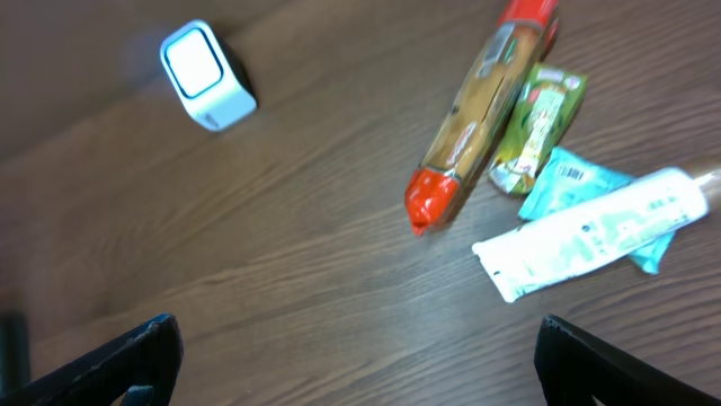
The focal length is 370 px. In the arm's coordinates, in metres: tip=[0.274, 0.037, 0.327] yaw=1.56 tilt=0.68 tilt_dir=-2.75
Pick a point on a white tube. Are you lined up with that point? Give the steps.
White tube: pixel (596, 230)
Spot straight below the gripper: (449, 287)
Error right in the image ≈ 0.138 m
Error up in the image ≈ 0.054 m
Image right, in the arm's axes = (cos(yaw), sin(yaw)) = (cos(1.56), sin(1.56)) = (0.011, 1.000)
Image up, in the arm's axes = (-sin(yaw), cos(yaw)) = (-1.000, 0.011)
Move = error right × image right + error up × image up = 0.138 × (0.011, 1.000) + 0.054 × (-1.000, 0.011) = (-0.052, 0.139) m
Target = tip + move = (0.274, 0.037) + (-0.052, 0.139) = (0.222, 0.176) m
Length of the move = √((-0.052)² + 0.139²) = 0.148 m
Lined up (within 0.02 m)? 0.148 ≥ 0.02, so no
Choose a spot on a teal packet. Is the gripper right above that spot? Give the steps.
Teal packet: pixel (563, 188)
Spot straight below the gripper: (449, 287)
Error right in the image ≈ 0.120 m
Error up in the image ≈ 0.100 m
Image right, in the arm's axes = (cos(yaw), sin(yaw)) = (cos(1.56), sin(1.56)) = (0.011, 1.000)
Image up, in the arm's axes = (-sin(yaw), cos(yaw)) = (-1.000, 0.011)
Move = error right × image right + error up × image up = 0.120 × (0.011, 1.000) + 0.100 × (-1.000, 0.011) = (-0.099, 0.121) m
Target = tip + move = (0.274, 0.037) + (-0.099, 0.121) = (0.175, 0.158) m
Length of the move = √((-0.099)² + 0.121²) = 0.156 m
Lined up (within 0.02 m)? 0.156 ≥ 0.02, so no
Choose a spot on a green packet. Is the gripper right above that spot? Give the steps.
Green packet: pixel (544, 122)
Spot straight below the gripper: (449, 287)
Error right in the image ≈ 0.103 m
Error up in the image ≈ 0.163 m
Image right, in the arm's axes = (cos(yaw), sin(yaw)) = (cos(1.56), sin(1.56)) = (0.011, 1.000)
Image up, in the arm's axes = (-sin(yaw), cos(yaw)) = (-1.000, 0.011)
Move = error right × image right + error up × image up = 0.103 × (0.011, 1.000) + 0.163 × (-1.000, 0.011) = (-0.162, 0.105) m
Target = tip + move = (0.274, 0.037) + (-0.162, 0.105) = (0.112, 0.142) m
Length of the move = √((-0.162)² + 0.105²) = 0.193 m
Lined up (within 0.02 m)? 0.193 ≥ 0.02, so no
